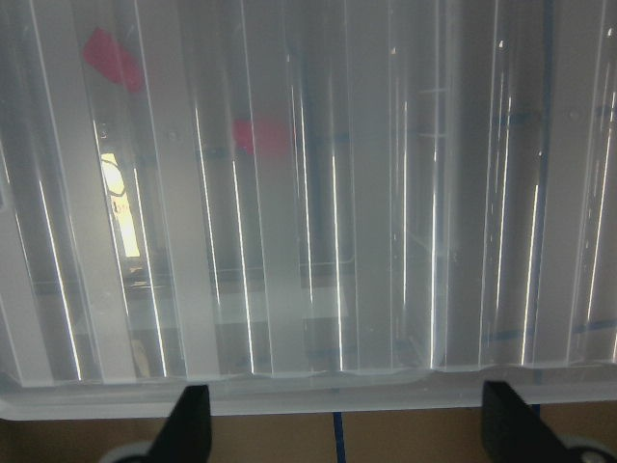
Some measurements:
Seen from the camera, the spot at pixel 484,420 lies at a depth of 14.4 centimetres.
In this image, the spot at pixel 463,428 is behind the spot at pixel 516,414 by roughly 41.8 centimetres.
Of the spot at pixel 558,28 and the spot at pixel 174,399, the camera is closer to the spot at pixel 558,28.
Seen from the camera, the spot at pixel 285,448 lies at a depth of 54.5 centimetres.
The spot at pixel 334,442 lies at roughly 54.4 centimetres from the camera.
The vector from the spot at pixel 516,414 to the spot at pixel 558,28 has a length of 25.3 centimetres.
